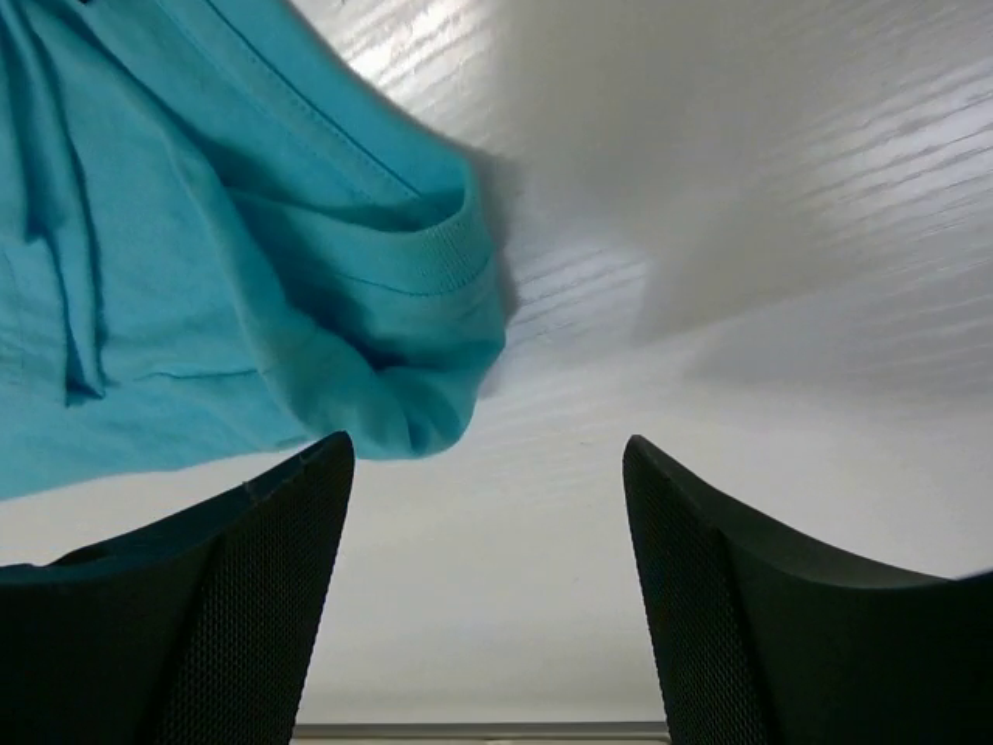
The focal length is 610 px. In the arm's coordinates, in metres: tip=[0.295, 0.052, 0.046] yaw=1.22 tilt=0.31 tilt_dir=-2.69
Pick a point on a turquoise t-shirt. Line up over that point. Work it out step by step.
Turquoise t-shirt: pixel (245, 264)
Where the gripper would land: (517, 363)
Error right in the picture ~ -0.062 m
Error up in the picture ~ 0.036 m
Picture right, in the arm's axes = (cos(yaw), sin(yaw)) = (cos(1.22), sin(1.22)) = (0.344, 0.939)
Picture up, in the arm's axes = (-sin(yaw), cos(yaw)) = (-0.939, 0.344)
Move = error right * picture right + error up * picture up = -0.062 * (0.344, 0.939) + 0.036 * (-0.939, 0.344) = (-0.055, -0.046) m
Goal = tip + move = (0.295, 0.052) + (-0.055, -0.046) = (0.240, 0.006) m
Distance to move = sqrt((-0.055)**2 + (-0.046)**2) = 0.072 m
Already lined up (within 0.02 m)? 0.072 >= 0.02, so no
